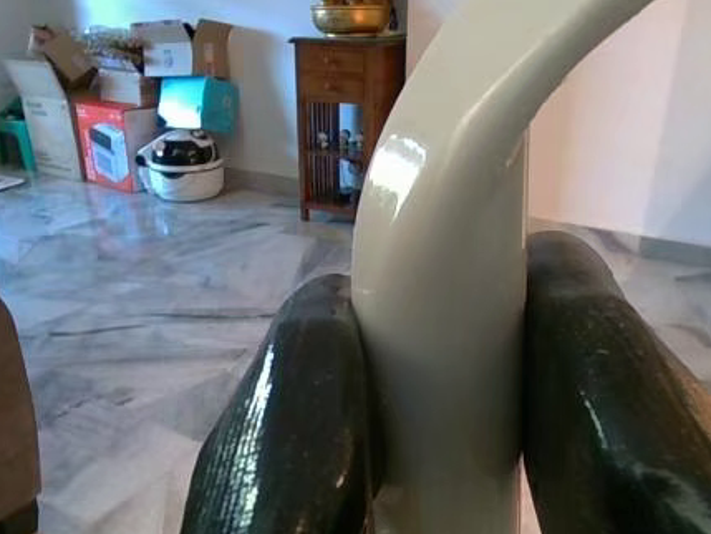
Question: So how far is pixel (514,387) from pixel (516,125), in centimetres?
Answer: 3.0 centimeters

Question: So how far is pixel (471,495) from pixel (511,345), in centimetres?
Answer: 2.2 centimeters

Question: So how far is pixel (367,264) from pixel (428,267), in centimetres?
Answer: 0.9 centimeters

Question: For this image, is pixel (428,267) less than 9.7 centimeters away from the camera? Write 1 for yes and 0 for no.
Answer: 1

Question: How far does pixel (471,495) lie from the point of view of this shot, in centimetres?
Answer: 8.3 centimeters

